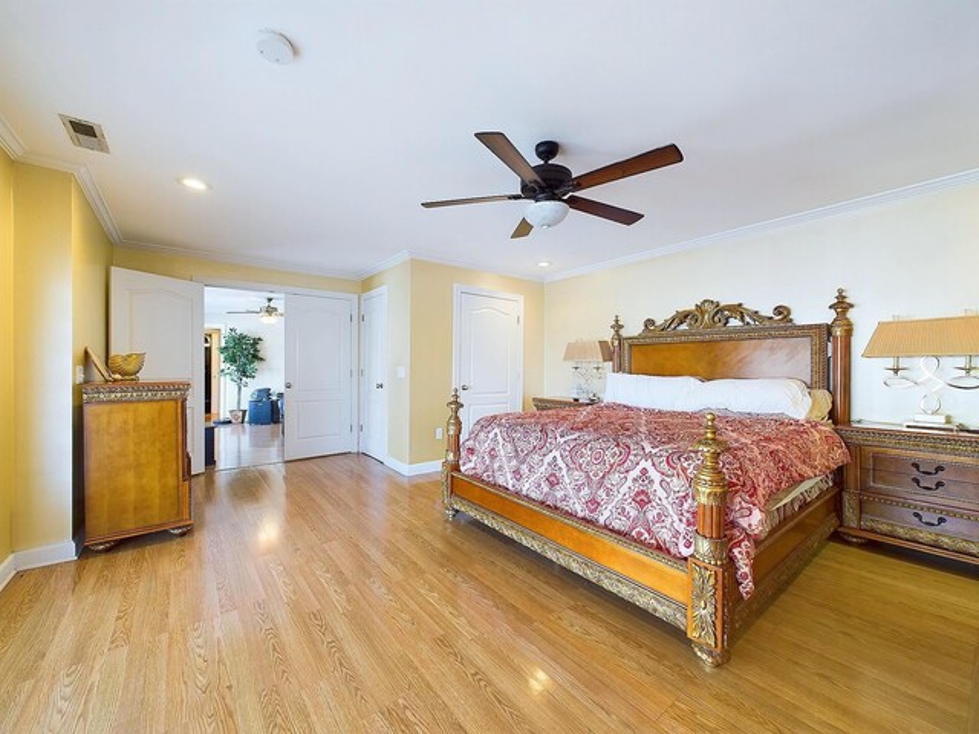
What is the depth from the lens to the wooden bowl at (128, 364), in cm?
293.8
